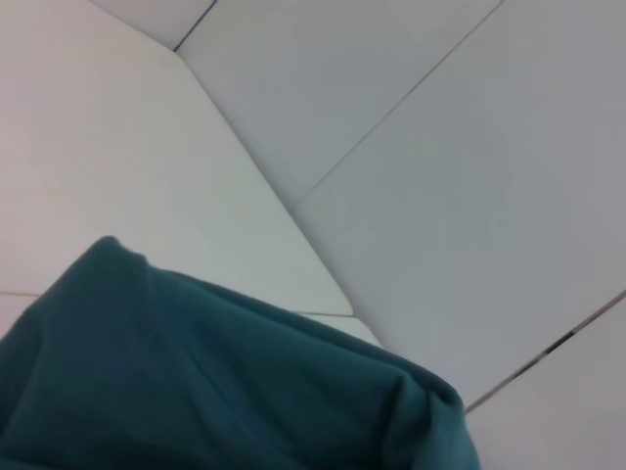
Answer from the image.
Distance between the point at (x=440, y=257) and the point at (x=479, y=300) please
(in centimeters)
~7.5 cm
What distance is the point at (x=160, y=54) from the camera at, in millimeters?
It's roughly 966 mm from the lens.
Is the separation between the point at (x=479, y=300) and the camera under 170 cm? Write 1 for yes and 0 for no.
1
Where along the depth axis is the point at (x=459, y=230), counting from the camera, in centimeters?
I'd say 77.3 cm.
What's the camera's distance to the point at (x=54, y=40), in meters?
That's 0.698 m.
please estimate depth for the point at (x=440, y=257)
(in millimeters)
The depth is 783 mm.
